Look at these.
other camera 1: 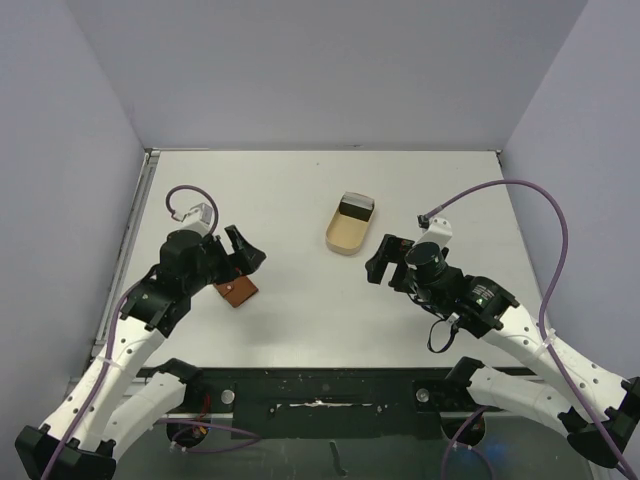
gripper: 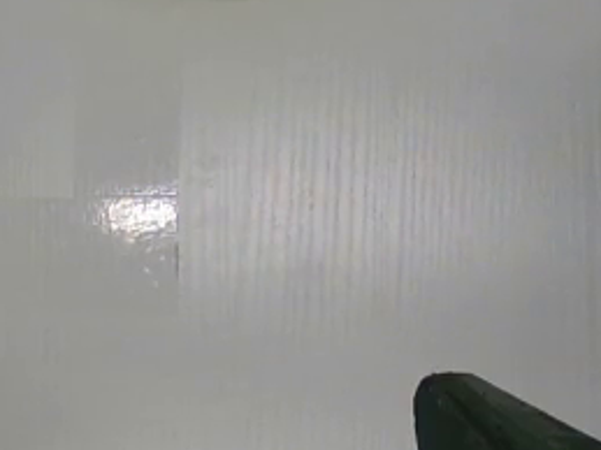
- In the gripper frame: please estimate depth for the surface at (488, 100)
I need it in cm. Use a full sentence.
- The surface at (488, 100) is at a depth of 33.8 centimeters.
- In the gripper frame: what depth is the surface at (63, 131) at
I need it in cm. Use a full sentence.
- Measured from the camera, the surface at (63, 131) is 38.0 centimeters away.
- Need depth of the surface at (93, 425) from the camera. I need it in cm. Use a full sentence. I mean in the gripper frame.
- The picture puts the surface at (93, 425) at a depth of 36.3 centimeters.
